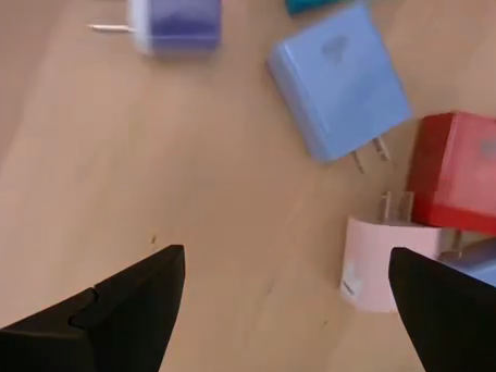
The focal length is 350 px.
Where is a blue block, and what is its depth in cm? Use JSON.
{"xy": [331, 64], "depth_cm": 14.2}
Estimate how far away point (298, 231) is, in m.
0.180
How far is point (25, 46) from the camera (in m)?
0.146
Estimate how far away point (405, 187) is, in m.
0.187
